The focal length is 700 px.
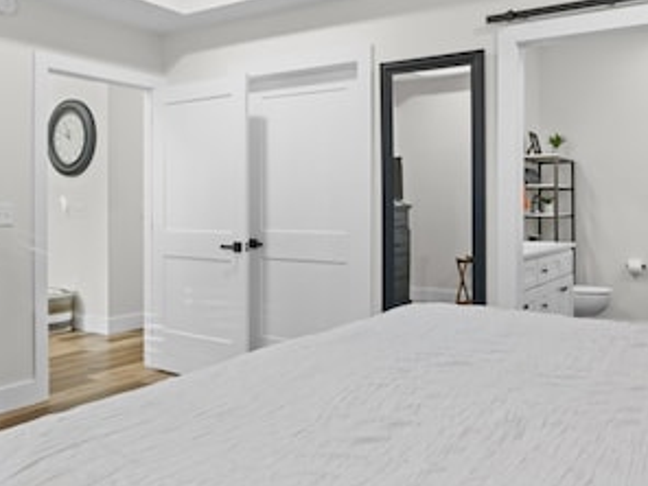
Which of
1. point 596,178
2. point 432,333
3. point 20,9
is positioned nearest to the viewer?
point 432,333

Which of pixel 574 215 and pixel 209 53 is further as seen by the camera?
pixel 574 215

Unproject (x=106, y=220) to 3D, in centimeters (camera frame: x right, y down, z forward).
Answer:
(-195, -21, 609)

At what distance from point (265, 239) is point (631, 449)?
343 centimetres

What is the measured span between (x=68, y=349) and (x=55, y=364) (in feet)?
1.66

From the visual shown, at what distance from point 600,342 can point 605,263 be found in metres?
4.32

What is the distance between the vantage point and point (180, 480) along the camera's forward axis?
3.49 ft

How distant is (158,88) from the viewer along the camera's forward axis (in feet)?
15.7

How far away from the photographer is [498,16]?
3.63 meters

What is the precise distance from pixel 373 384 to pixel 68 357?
164 inches

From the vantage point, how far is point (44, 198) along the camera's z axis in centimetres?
407

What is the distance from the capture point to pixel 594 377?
1741 millimetres

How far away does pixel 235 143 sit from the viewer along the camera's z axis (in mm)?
4405

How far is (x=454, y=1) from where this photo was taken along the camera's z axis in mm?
3791

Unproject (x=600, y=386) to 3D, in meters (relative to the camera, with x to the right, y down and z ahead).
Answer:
(0.63, 0.32, 1.66)

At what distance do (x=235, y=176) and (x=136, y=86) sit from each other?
104 cm

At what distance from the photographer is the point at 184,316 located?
4738 mm

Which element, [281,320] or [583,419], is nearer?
[583,419]

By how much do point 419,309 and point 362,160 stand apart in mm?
1647

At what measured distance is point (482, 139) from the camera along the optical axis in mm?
3729

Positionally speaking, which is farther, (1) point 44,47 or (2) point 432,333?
(1) point 44,47

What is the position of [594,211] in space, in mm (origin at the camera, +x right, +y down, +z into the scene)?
(2321, -287, 6200)

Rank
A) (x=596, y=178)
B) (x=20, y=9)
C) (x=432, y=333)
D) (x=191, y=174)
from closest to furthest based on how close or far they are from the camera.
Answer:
(x=432, y=333) < (x=20, y=9) < (x=191, y=174) < (x=596, y=178)
